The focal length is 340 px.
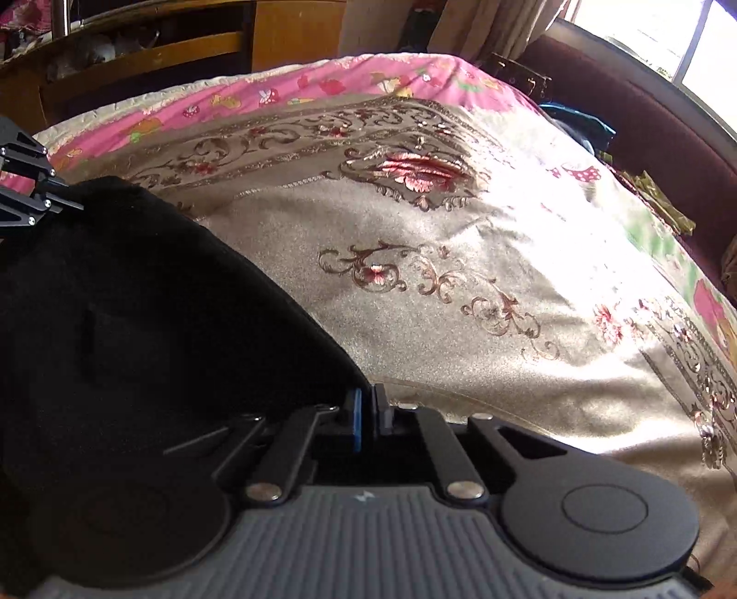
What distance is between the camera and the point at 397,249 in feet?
0.92

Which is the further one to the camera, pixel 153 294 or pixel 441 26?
pixel 441 26

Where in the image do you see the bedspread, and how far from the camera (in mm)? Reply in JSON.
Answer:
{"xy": [461, 286], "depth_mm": 271}

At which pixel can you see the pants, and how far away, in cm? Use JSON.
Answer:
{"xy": [138, 314], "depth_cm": 17.7}

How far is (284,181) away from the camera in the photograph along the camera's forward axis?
1.011ft

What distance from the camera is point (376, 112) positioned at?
0.45m

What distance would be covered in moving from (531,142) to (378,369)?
0.55 m

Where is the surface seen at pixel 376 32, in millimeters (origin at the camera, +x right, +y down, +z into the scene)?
(61, -1525, 1416)

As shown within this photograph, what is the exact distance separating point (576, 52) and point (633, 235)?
1.38m

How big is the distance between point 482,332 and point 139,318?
238 millimetres

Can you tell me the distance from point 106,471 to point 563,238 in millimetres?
435

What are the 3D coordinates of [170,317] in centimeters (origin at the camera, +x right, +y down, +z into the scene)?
(-11.4, 0.3, 17.8)

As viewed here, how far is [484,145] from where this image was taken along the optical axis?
450 millimetres

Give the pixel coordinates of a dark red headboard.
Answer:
[645, 129]

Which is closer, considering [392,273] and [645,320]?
[392,273]

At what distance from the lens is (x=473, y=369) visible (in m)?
0.23

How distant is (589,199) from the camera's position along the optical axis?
44.8 centimetres

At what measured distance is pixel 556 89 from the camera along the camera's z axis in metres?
1.14

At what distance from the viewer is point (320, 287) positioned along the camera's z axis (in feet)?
0.80
